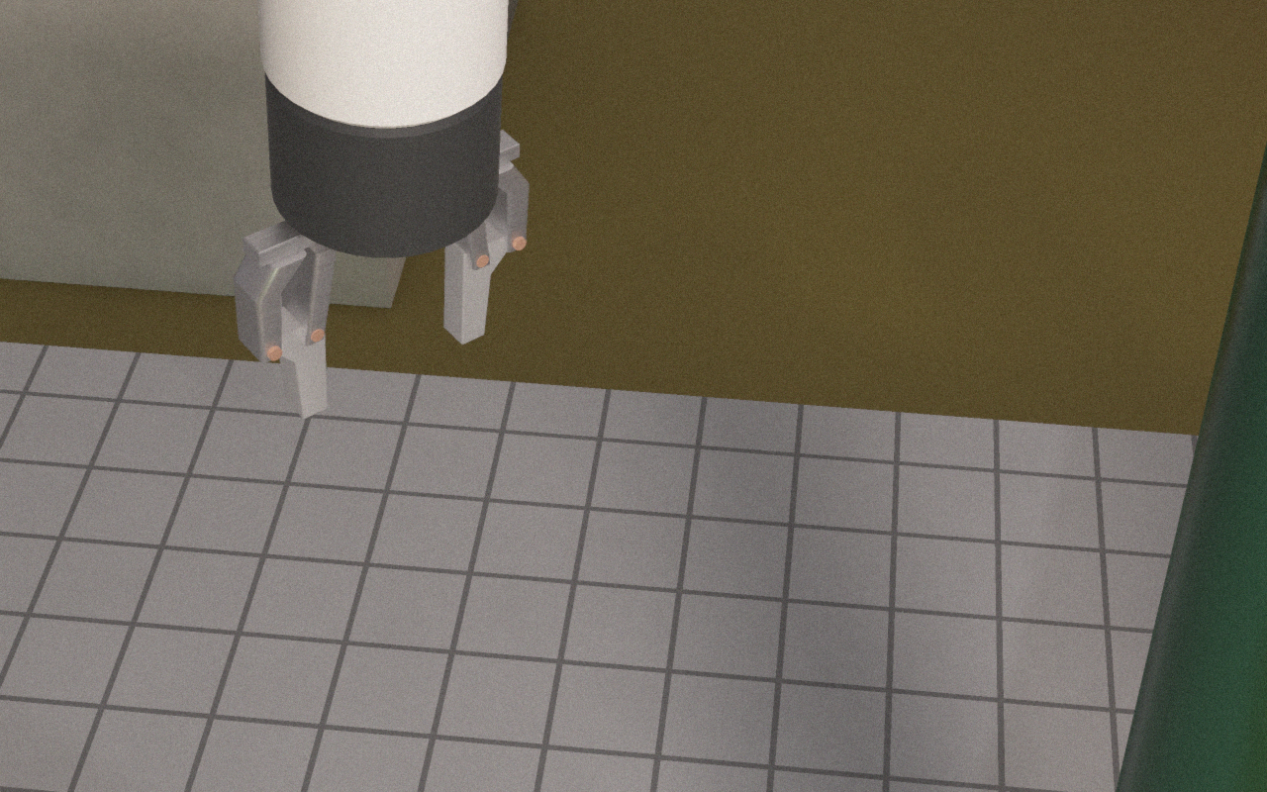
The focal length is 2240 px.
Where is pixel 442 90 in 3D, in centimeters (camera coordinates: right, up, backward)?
(-5.3, 8.4, -61.8)

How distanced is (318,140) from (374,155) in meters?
0.02

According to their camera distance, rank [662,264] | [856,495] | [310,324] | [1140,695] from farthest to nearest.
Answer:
[662,264], [856,495], [310,324], [1140,695]

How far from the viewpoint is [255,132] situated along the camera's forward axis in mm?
1921

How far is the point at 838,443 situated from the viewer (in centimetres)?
96.9

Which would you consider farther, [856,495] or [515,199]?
[856,495]

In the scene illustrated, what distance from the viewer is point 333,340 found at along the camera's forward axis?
2010 mm

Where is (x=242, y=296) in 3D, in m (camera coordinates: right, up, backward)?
(-0.117, 0.030, -0.669)

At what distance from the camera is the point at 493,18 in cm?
61.8

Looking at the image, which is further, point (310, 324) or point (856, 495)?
point (856, 495)

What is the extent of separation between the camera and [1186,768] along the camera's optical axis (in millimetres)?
401

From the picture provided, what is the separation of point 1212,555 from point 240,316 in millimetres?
376

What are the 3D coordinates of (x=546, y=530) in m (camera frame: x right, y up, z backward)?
(-0.036, -0.056, -0.929)

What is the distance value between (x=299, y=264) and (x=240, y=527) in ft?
0.95

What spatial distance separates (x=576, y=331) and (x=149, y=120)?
41.8 cm

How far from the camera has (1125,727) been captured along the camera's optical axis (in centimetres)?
85.2

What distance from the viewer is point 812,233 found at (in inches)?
83.88

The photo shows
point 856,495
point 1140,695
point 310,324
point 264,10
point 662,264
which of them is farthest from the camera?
point 662,264

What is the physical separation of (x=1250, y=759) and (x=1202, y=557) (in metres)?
0.04

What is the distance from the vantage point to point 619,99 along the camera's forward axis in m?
2.29

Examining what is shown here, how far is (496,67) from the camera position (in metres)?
0.63

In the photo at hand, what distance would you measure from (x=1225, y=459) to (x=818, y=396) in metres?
1.60

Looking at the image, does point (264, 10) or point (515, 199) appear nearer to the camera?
point (264, 10)
